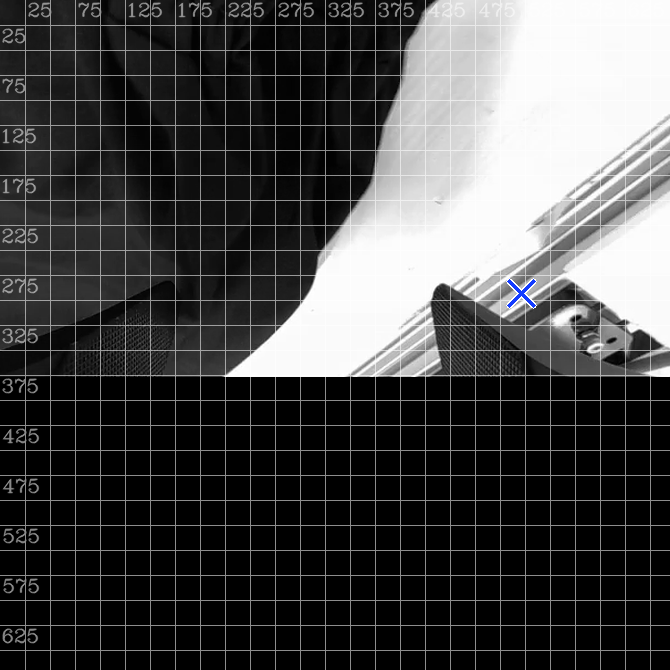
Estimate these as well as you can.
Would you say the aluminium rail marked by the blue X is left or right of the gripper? right
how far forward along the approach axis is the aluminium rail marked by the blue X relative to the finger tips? ~4.7 cm
